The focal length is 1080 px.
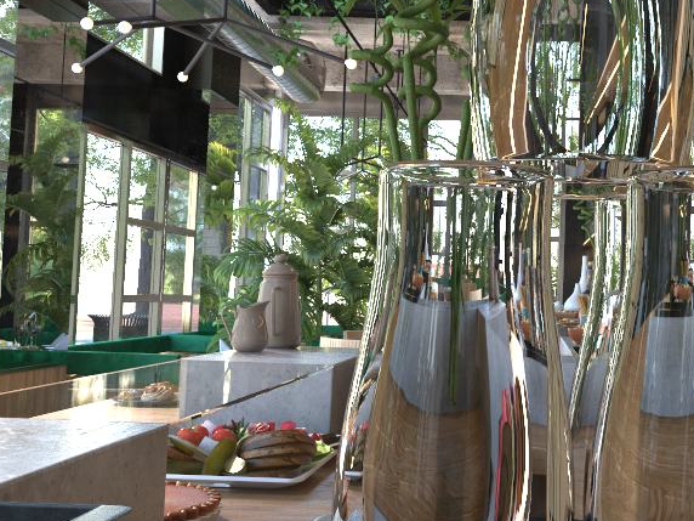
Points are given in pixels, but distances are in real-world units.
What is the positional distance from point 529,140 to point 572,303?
5.88m

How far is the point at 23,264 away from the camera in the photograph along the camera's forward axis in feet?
24.0

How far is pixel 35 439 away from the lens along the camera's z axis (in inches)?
43.6

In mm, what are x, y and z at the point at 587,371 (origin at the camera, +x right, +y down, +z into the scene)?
(123, 57, 541)

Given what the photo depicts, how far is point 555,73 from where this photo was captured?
1.39ft

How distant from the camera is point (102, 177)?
9633mm

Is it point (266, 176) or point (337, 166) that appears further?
point (266, 176)

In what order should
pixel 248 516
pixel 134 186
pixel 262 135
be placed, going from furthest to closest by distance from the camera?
pixel 262 135, pixel 134 186, pixel 248 516

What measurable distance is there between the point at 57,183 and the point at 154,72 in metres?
2.81

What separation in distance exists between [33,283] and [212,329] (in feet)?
13.4

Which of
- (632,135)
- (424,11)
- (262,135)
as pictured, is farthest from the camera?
(262,135)

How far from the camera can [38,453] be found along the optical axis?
40.0 inches

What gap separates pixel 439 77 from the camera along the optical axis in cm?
1403

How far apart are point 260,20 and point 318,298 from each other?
2839 mm

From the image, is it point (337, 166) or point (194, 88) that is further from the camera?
point (337, 166)

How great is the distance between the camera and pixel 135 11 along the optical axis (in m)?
8.24

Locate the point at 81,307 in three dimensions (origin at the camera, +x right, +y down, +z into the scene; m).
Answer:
(-2.14, 0.38, 9.34)

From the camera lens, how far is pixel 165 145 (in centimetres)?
1069

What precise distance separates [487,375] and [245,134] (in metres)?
13.7

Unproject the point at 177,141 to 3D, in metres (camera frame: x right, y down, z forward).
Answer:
(-1.65, -1.18, 11.03)

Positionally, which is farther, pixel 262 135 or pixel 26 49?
pixel 262 135

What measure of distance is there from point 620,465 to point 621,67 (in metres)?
0.16

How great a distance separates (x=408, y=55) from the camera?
7.52 feet
